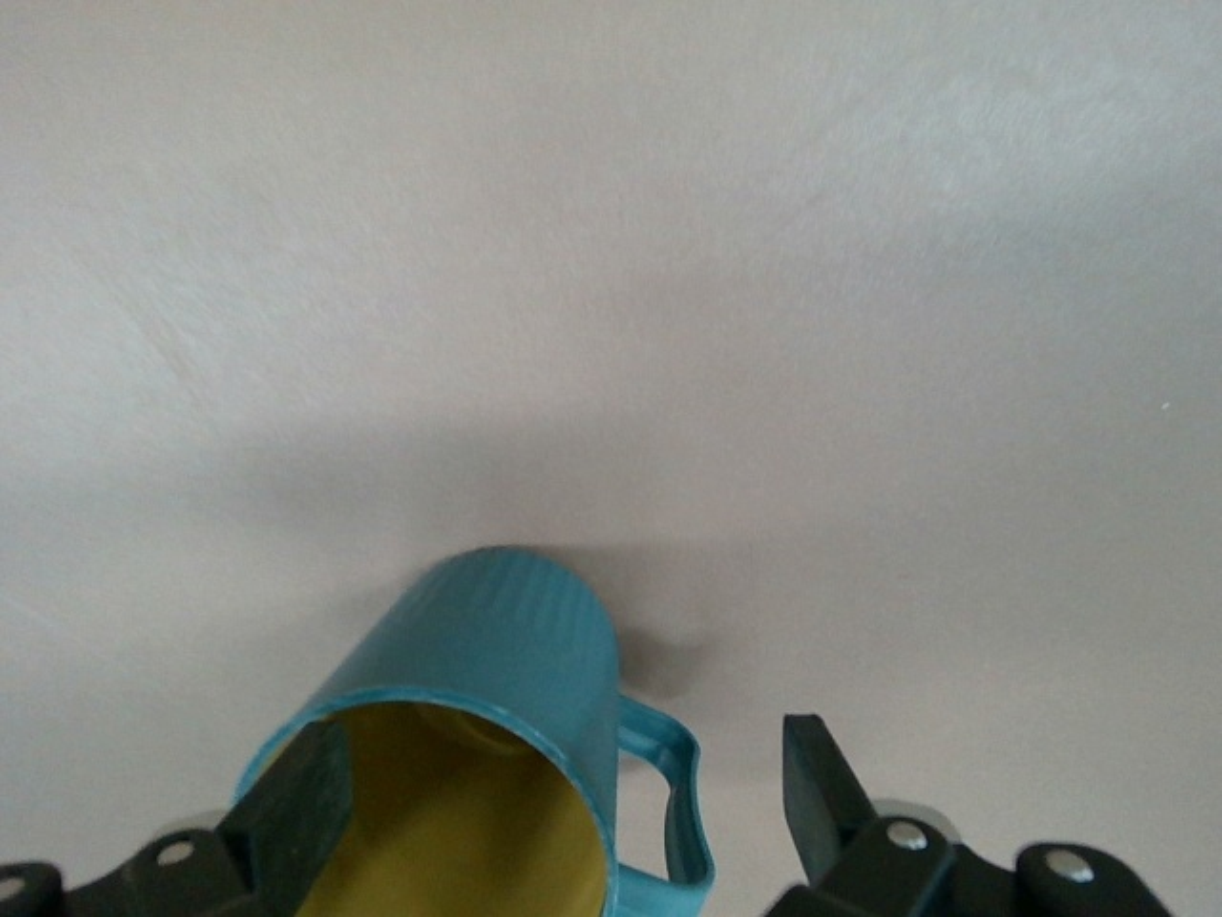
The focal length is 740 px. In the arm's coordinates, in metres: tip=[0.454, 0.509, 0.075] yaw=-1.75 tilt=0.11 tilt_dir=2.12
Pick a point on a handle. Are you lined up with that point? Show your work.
Handle: pixel (676, 805)
Where the gripper would land: (568, 726)
Error right in the picture: about 0.025 m
Error up in the picture: about -0.042 m
Picture right, in the arm's axes = (cos(yaw), sin(yaw)) = (cos(-1.75), sin(-1.75)) = (-0.178, -0.984)
Picture up, in the arm's axes = (-sin(yaw), cos(yaw)) = (0.984, -0.178)
Move = error right * picture right + error up * picture up = 0.025 * (-0.178, -0.984) + (-0.042) * (0.984, -0.178) = (-0.046, -0.017) m
Goal = tip + move = (0.454, 0.509) + (-0.046, -0.017) = (0.408, 0.492) m
Length of the move = sqrt((-0.046)^2 + (-0.017)^2) = 0.049 m
Lined up (within 0.02 m)? 0.049 >= 0.02, so no
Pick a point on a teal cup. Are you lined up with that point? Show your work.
Teal cup: pixel (499, 633)
Where the gripper would land: (568, 726)
Error right in the picture: about -0.018 m
Error up in the picture: about 0.016 m
Picture right, in the arm's axes = (cos(yaw), sin(yaw)) = (cos(-1.75), sin(-1.75)) = (-0.178, -0.984)
Picture up, in the arm's axes = (-sin(yaw), cos(yaw)) = (0.984, -0.178)
Move = error right * picture right + error up * picture up = -0.018 * (-0.178, -0.984) + 0.016 * (0.984, -0.178) = (0.019, 0.015) m
Goal = tip + move = (0.454, 0.509) + (0.019, 0.015) = (0.473, 0.524) m
Length of the move = sqrt(0.019^2 + 0.015^2) = 0.024 m
Lined up (within 0.02 m)? 0.024 >= 0.02, so no
